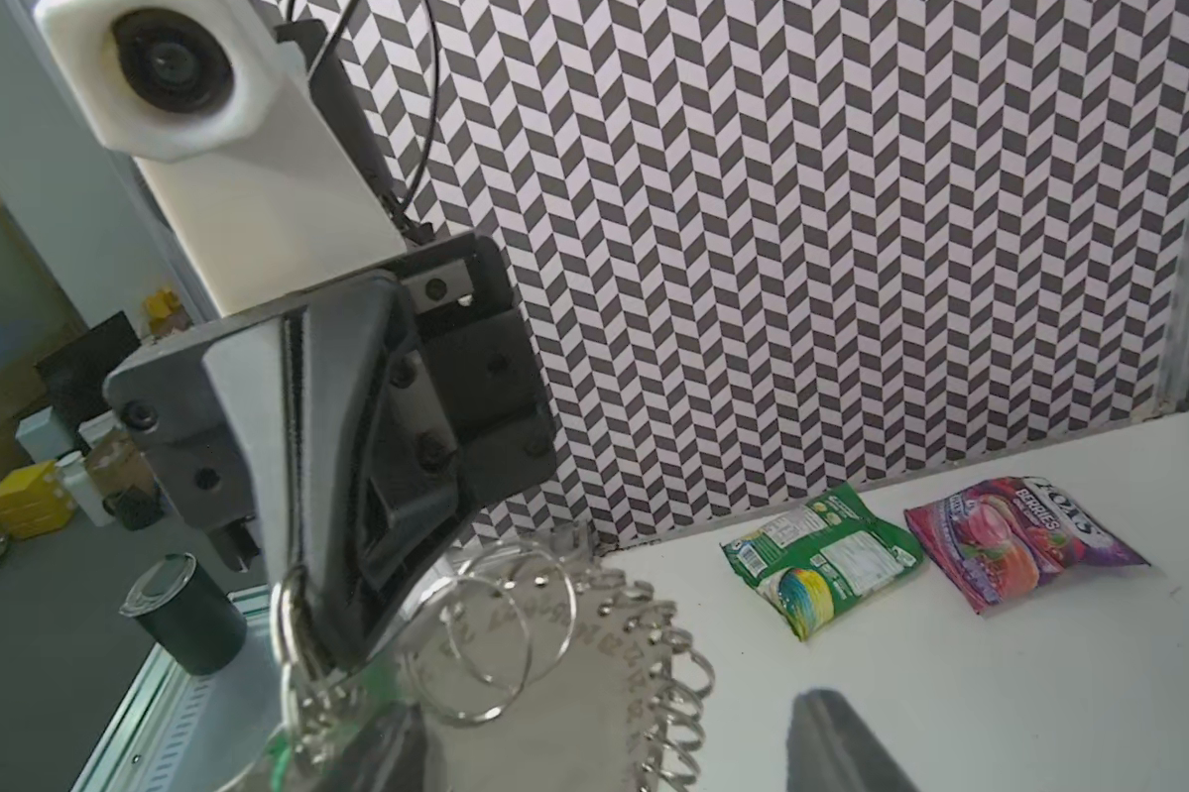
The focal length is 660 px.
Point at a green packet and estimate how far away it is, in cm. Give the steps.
Position in the image: (824, 555)
Edges: (760, 593), (878, 518)
Apparent size = sqrt((878 - 760)^2 + (593 - 518)^2) = 140 px
True size ≈ 14.9 cm
Depth = focal length * true size / apparent size = 660 * 14.9 / 140 = 70.2 cm
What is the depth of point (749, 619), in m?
0.662
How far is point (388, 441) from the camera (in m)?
0.161
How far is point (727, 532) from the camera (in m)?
0.748
